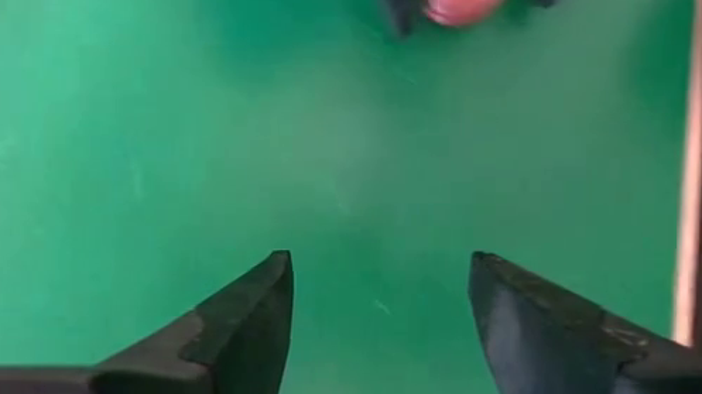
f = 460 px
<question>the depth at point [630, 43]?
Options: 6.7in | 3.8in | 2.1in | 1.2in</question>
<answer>6.7in</answer>
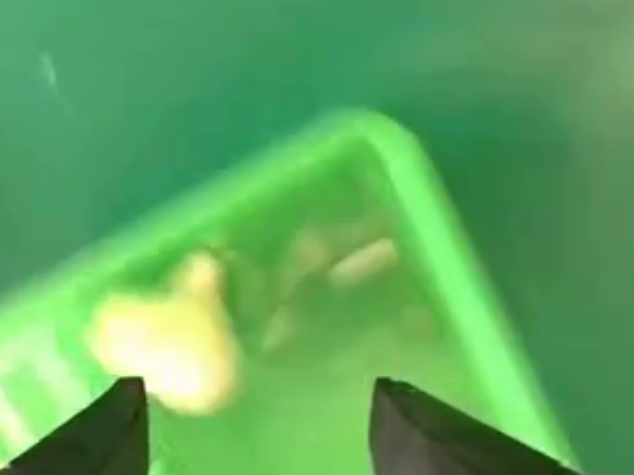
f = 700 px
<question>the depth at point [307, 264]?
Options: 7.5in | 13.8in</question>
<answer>7.5in</answer>
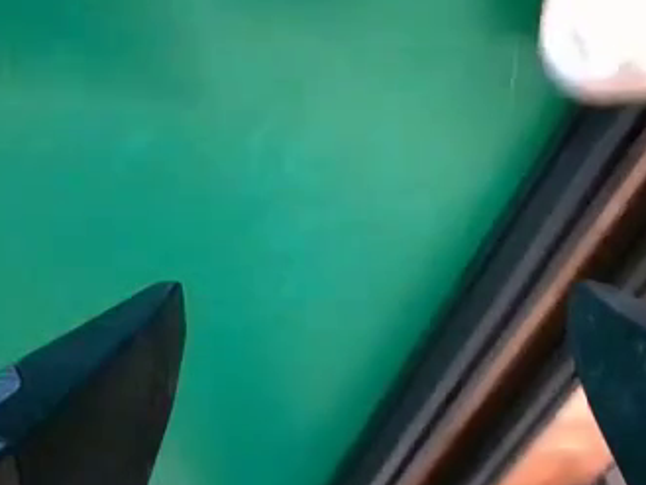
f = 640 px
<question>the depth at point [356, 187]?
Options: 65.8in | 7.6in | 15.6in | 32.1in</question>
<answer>7.6in</answer>
